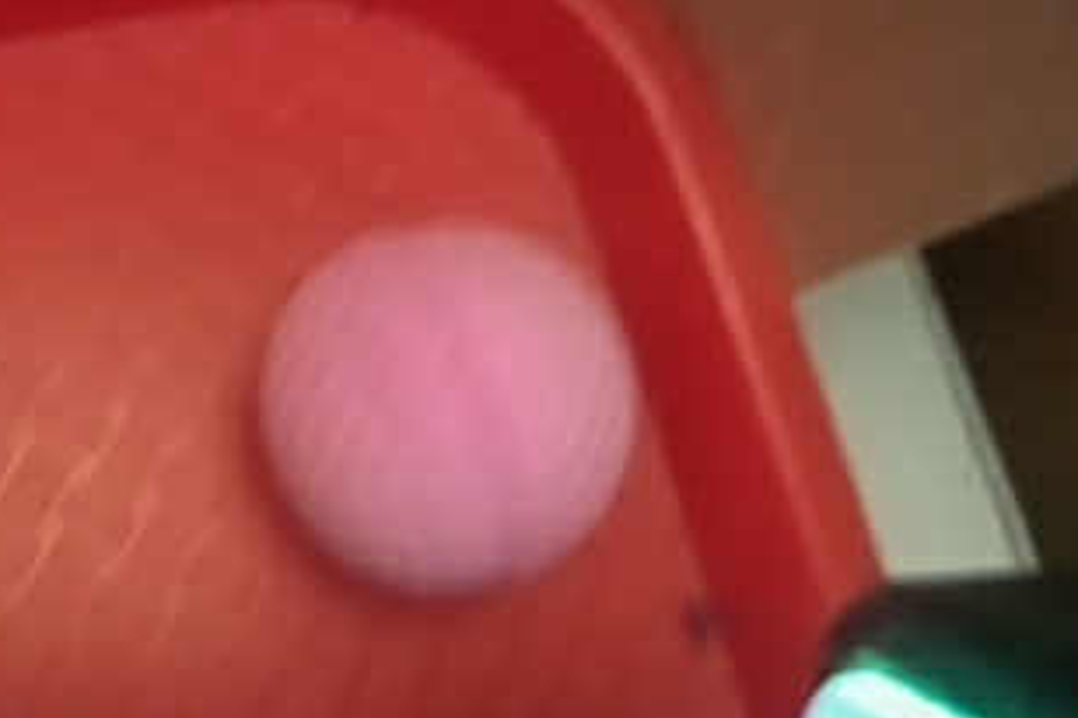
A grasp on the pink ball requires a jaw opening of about 0.042 meters.
